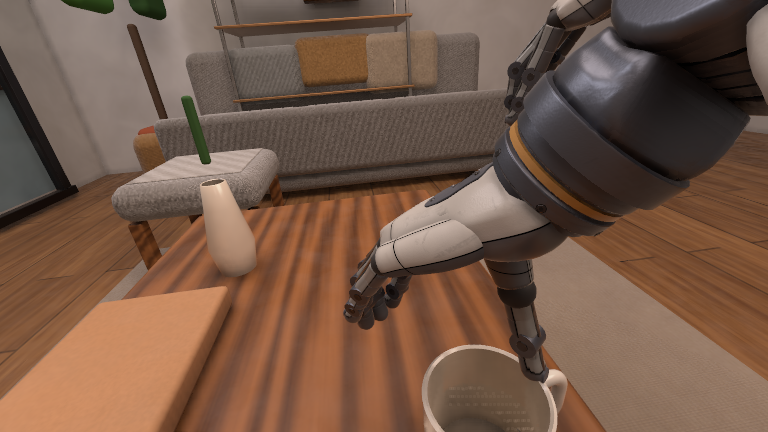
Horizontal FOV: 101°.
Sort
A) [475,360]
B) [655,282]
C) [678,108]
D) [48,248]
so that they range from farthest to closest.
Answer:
[48,248]
[655,282]
[475,360]
[678,108]

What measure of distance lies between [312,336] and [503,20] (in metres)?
3.417

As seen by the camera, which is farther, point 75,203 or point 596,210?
point 75,203

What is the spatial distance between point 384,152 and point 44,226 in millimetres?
2134

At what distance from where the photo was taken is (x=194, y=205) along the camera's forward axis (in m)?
1.157

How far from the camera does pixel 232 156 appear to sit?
1423 mm

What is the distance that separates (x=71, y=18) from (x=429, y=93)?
2.882 metres

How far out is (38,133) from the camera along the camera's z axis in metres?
2.254

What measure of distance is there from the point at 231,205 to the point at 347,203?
1.094ft

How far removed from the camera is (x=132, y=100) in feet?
9.273

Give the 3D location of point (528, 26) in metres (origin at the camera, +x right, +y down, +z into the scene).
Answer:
(1.348, -1.767, 3.006)

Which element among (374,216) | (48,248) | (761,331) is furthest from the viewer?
(48,248)

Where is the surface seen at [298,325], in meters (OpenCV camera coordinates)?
(-0.115, 0.147, 0.434)

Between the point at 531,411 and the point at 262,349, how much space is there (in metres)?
0.305

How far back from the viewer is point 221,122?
179.2 centimetres

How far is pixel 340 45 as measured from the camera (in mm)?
2250

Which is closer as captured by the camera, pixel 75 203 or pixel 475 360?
pixel 475 360

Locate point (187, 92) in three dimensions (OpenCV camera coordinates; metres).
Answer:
(-1.742, -1.095, 2.857)

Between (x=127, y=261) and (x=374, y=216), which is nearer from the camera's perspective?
(x=374, y=216)

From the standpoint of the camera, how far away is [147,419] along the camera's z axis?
29.0 cm

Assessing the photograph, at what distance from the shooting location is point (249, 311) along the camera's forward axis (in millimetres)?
467

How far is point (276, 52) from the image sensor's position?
7.227 ft

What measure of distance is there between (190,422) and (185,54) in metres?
3.251
